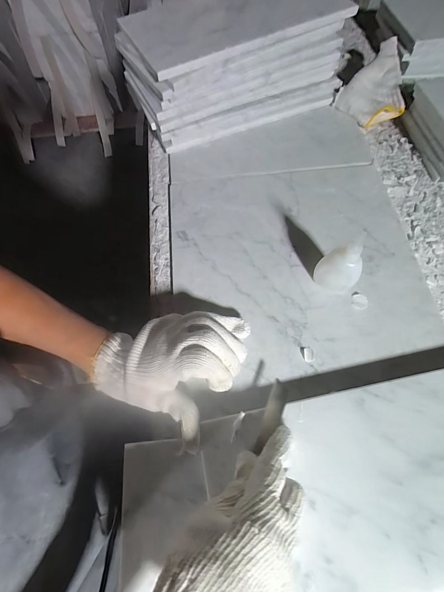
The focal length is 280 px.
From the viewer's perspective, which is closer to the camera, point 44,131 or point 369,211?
point 369,211

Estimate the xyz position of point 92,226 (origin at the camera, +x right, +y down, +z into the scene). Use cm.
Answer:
(-77.5, -41.6, 167.7)

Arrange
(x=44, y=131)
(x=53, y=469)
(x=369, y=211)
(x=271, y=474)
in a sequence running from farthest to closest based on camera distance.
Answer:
(x=44, y=131), (x=369, y=211), (x=53, y=469), (x=271, y=474)

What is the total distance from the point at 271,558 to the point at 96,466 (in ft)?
0.80

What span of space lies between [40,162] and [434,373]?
1.91 m

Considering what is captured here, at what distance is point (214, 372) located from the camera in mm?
245

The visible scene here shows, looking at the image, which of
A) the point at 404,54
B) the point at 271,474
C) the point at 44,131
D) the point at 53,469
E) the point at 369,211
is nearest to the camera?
the point at 271,474

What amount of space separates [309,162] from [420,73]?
0.32 m

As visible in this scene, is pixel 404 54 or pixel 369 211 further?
pixel 404 54

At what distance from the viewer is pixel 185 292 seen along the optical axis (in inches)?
13.48

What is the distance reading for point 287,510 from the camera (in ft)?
0.65

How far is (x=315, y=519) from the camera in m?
0.23

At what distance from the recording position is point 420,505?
23.4 cm

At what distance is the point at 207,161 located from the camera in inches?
17.07

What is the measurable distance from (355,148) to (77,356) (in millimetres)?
486

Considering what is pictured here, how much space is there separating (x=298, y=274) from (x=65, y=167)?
1690mm

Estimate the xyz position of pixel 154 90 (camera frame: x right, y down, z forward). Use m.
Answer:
(-0.093, -0.284, 0.388)

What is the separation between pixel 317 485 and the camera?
24.1 centimetres

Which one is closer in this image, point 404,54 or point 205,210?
point 205,210

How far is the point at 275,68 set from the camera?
419 millimetres

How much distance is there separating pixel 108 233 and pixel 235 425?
1660 millimetres

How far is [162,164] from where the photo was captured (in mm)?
447

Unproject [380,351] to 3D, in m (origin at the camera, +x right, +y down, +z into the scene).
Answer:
(0.174, 0.061, 0.308)
